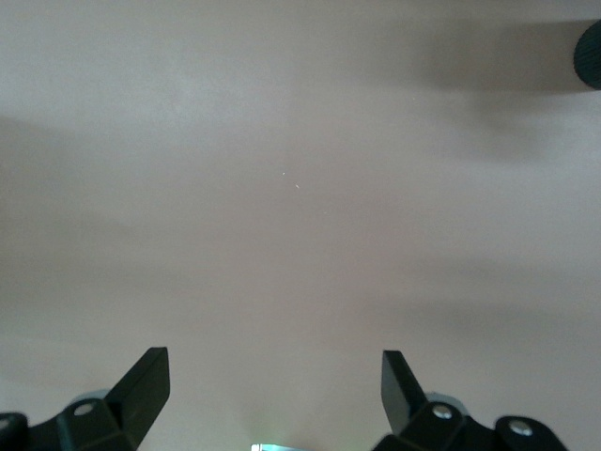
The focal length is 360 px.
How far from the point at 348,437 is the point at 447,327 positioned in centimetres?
27.7

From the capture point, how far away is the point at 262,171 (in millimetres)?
590

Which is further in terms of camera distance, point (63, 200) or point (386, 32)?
point (63, 200)

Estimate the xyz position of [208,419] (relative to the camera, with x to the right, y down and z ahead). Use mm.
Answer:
(-179, 367, 687)

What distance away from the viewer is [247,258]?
24.43 inches

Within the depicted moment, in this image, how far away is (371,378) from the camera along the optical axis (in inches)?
25.25

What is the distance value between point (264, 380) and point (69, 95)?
23.30 inches

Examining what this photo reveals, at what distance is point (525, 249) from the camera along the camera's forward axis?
576mm

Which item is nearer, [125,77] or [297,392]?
[125,77]

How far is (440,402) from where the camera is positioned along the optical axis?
111mm

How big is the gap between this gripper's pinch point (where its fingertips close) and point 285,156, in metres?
0.453

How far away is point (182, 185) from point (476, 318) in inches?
21.21

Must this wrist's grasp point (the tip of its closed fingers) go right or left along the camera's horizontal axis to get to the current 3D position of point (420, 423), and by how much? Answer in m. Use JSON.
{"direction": "right", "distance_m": 0.044}

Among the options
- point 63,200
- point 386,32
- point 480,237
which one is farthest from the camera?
point 63,200

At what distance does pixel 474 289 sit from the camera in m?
0.595

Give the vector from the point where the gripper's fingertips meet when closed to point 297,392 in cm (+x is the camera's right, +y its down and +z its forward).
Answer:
(0.0, 24.2, 49.6)

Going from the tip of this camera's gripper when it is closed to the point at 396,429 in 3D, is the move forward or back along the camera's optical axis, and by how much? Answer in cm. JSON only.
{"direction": "back", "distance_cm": 3.3}

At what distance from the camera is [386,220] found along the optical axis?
0.587 meters

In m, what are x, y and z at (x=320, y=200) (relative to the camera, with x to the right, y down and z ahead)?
(0.029, -0.043, 0.591)

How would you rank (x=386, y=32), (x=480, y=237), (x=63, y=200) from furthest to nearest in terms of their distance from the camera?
(x=63, y=200) > (x=480, y=237) > (x=386, y=32)

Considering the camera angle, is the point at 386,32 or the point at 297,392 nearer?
the point at 386,32

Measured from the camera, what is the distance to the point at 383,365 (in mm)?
151

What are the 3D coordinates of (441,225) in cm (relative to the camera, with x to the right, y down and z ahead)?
(22.3, -0.2, 58.1)

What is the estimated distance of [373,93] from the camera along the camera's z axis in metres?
0.553

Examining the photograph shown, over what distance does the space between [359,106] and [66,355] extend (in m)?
0.704

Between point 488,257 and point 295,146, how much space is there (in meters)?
0.360

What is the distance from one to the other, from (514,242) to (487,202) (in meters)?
0.079
